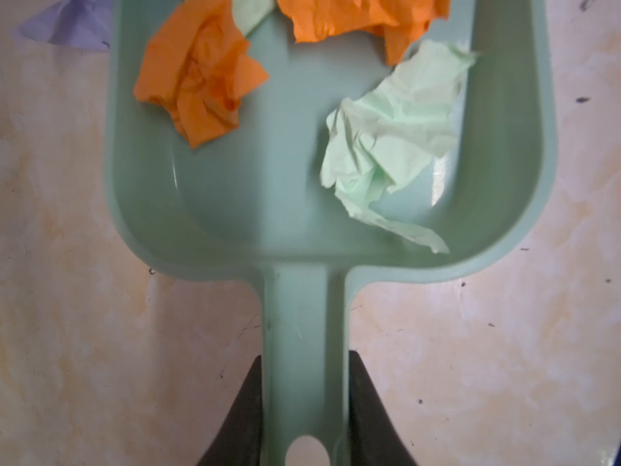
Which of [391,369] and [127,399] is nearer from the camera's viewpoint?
[391,369]

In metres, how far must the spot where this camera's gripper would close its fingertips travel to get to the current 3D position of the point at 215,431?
0.099

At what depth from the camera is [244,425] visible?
67 millimetres

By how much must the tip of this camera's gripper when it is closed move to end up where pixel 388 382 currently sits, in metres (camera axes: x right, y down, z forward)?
(0.043, 0.022, 0.037)

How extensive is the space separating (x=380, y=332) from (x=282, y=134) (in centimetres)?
9.7

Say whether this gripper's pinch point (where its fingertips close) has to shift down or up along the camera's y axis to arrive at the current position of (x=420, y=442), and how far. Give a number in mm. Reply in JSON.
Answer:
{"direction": "down", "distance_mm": 51}

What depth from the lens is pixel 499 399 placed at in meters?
0.128

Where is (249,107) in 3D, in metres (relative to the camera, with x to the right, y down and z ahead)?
(-0.025, -0.049, 0.106)

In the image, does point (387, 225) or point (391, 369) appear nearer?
point (387, 225)

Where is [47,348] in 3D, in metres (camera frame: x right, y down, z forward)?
(-0.166, 0.068, 0.160)

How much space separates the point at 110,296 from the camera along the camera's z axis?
14.5 centimetres

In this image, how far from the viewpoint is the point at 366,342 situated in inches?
5.13

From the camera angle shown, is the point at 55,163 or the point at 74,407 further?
the point at 74,407

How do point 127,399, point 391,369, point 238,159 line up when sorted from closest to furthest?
point 238,159 < point 391,369 < point 127,399

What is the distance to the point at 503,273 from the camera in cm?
11.5

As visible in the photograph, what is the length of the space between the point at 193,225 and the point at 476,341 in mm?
137

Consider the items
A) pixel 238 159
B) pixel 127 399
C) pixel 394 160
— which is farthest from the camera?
pixel 127 399

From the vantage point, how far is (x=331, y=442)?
0.074 m

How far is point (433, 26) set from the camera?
0.313 feet

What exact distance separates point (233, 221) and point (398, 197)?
7.0 cm

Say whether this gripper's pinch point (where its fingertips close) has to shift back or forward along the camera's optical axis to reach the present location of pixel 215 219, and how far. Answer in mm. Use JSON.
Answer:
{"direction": "forward", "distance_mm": 18}

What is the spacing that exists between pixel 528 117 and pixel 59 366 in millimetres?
261

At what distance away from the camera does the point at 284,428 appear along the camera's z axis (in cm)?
7.4

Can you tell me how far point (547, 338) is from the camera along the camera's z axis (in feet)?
0.391

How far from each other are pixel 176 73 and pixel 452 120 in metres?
0.102

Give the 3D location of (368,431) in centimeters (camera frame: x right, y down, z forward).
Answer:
(1.4, 4.6, 6.7)

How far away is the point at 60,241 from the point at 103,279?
0.032 meters
